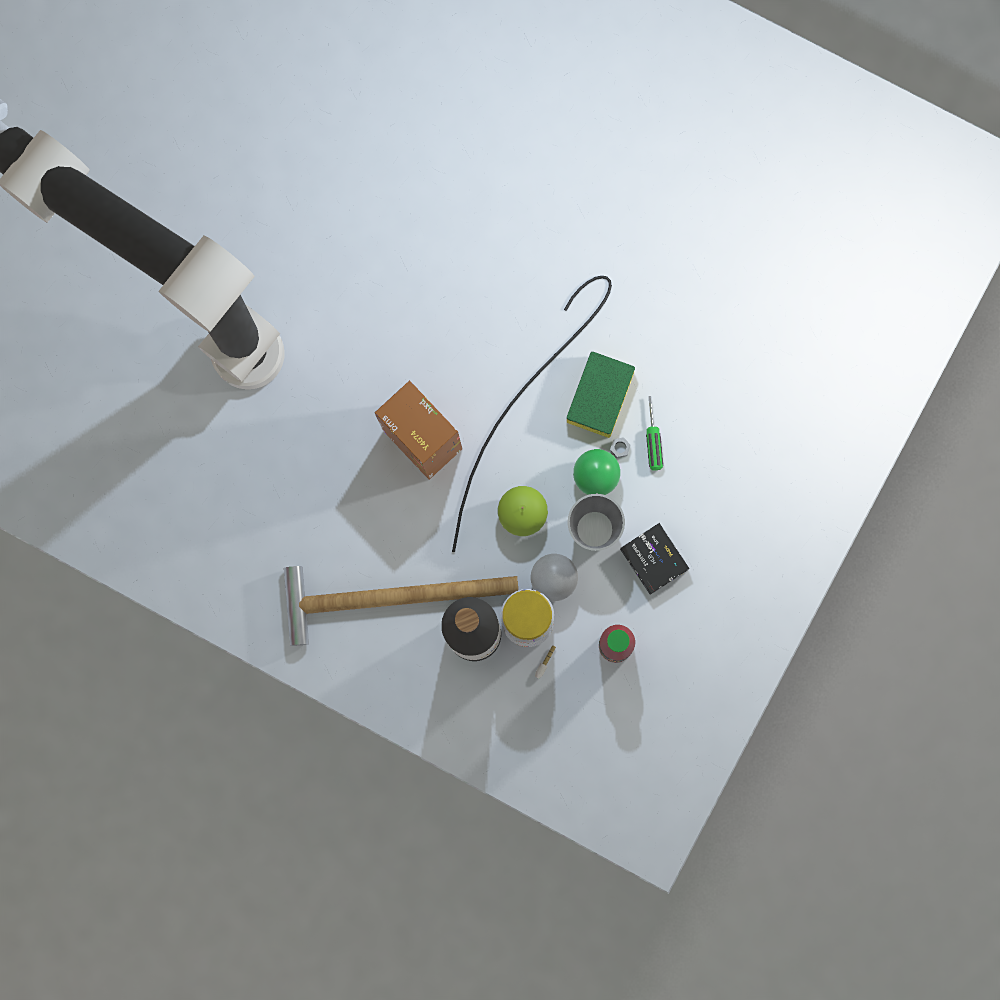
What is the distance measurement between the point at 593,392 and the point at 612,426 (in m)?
0.06

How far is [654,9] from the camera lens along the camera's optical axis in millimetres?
3194

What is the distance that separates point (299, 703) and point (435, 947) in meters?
0.49

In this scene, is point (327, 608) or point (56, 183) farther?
point (327, 608)

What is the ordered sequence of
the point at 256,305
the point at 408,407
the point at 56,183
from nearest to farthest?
the point at 56,183
the point at 408,407
the point at 256,305

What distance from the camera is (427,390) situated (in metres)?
3.13

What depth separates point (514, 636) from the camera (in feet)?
9.72

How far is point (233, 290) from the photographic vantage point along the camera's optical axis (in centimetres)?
259.2

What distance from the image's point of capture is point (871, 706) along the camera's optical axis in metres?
3.89

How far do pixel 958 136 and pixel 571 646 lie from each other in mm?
924

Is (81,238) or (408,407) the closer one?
(408,407)

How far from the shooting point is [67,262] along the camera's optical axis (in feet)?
10.39

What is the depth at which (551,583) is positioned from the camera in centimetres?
303.0

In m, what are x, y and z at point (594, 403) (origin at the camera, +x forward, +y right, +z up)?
(3.086, 0.133, 0.136)

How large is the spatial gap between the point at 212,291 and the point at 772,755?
1696mm

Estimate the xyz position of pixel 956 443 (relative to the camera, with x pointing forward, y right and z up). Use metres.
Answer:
(3.948, 0.822, 0.102)

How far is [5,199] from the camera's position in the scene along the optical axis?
3.18 metres
